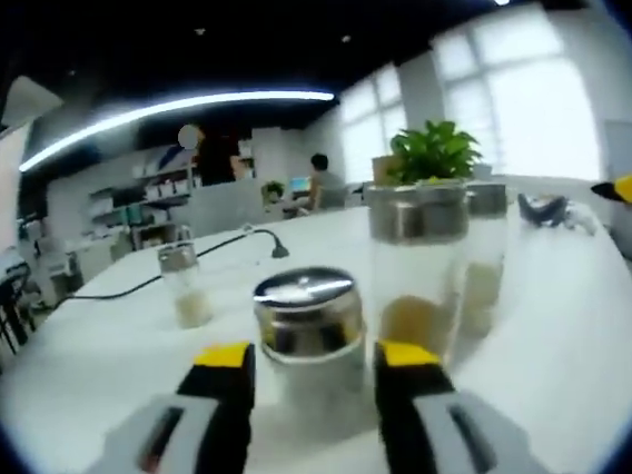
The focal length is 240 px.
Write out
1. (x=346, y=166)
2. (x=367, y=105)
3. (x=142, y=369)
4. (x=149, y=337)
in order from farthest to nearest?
(x=346, y=166)
(x=367, y=105)
(x=149, y=337)
(x=142, y=369)

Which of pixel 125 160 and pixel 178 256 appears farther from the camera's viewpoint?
pixel 125 160

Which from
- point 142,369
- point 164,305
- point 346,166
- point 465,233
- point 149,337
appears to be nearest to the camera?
point 465,233

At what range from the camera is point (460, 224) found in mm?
92

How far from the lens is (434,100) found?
7.056 ft

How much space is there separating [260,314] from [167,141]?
17.952 feet

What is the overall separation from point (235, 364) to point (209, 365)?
1.2cm

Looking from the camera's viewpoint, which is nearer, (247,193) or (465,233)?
(465,233)

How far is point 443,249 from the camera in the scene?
0.093 meters

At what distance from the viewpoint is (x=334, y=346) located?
7.9cm

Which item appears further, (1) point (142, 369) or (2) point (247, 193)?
(2) point (247, 193)

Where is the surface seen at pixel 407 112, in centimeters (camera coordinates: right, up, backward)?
(120.9, 164.6, -258.9)

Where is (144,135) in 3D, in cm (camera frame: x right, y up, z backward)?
(-372.7, 223.8, -366.3)

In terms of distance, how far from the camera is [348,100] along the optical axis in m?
3.677

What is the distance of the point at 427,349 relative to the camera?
0.106 metres

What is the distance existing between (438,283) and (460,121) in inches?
106.37

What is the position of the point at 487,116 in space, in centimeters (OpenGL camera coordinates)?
(171.3, 121.9, -161.0)

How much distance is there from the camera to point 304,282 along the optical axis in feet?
0.311

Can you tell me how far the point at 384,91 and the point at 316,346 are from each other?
367.1 centimetres

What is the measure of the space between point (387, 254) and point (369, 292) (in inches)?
6.80

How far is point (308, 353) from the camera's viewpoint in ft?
0.255

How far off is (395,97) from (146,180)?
4972mm

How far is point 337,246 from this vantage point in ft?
1.644
